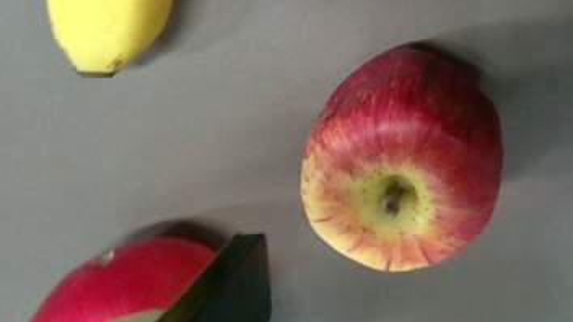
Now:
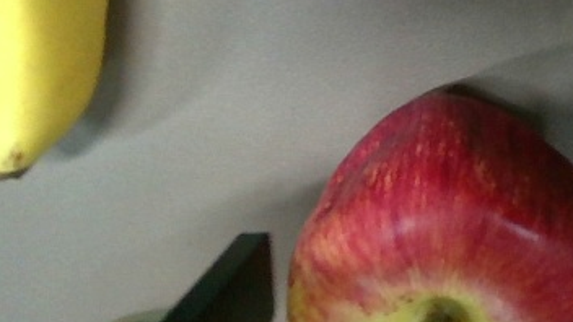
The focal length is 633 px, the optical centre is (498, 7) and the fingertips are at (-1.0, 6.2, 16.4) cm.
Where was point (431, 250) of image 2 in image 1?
[396, 144]
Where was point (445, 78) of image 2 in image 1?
[413, 37]
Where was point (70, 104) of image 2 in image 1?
[153, 31]
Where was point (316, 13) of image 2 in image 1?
out of view
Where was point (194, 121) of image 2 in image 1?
[232, 49]
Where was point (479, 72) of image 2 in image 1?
[438, 35]
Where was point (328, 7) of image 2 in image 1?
out of view
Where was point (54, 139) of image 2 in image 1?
[139, 53]
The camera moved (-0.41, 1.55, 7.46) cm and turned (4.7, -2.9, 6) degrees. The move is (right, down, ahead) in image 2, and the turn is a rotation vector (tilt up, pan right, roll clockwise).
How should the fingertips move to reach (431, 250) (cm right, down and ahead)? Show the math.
In image 1: (396, 144)
Lens distortion: small
Without the rotation = (396, 144) rotated by (-4.7, 2.9, -6) degrees = (445, 207)
Shift in y = 207 − 250 = -43 px
Pixels from centre = 207 − 7 = 200 px
Depth = (focal length × move down − pixels from centre × move ahead) / shift = (633 × 1.55 − 200 × 7.46) / (-43) = (981.15 − 1492) / (-43) = -510.85 / (-43) = 11.9 cm
Right of the camera = (x − centre x) × depth / focal length = (431 − 498) × 11.9 / 633 = -1.3 cm
Down from the camera = (y − centre y) × depth / focal length = (250 − 7) × 11.9 / 633 = 4.6 cm
From the fingertips = (right, down, depth) − fingertips = (-1.3, 4.6, 11.9) − (-1.0, 6.2, 16.4) = (-0.3, -1.6, -4.5) cm
Would the fingertips close on that exact spot? no
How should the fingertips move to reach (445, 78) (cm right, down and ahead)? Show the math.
In image 1: (413, 37)
Lens distortion: small
Without the rotation = (413, 37) rotated by (-4.7, 2.9, -6) degrees = (451, 96)
Shift in y = 96 − 78 = 18 px
Pixels from centre = 96 − 7 = 89 px
Depth = (focal length × move down − pixels from centre × move ahead) / shift = (633 × 1.55 − 89 × 7.46) / 18 = (981.15 − 663.94) / 18 = 317.21 / 18 = 17.6 cm
Right of the camera = (x − centre x) × depth / focal length = (445 − 498) × 17.6 / 633 = -1.5 cm
Down from the camera = (y − centre y) × depth / focal length = (78 − 7) × 17.6 / 633 = 2.0 cm
From the fingertips = (right, down, depth) − fingertips = (-1.5, 2.0, 17.6) − (-1.0, 6.2, 16.4) = (-0.5, -4.2, 1.2) cm
Would the fingertips close on that exact spot? no
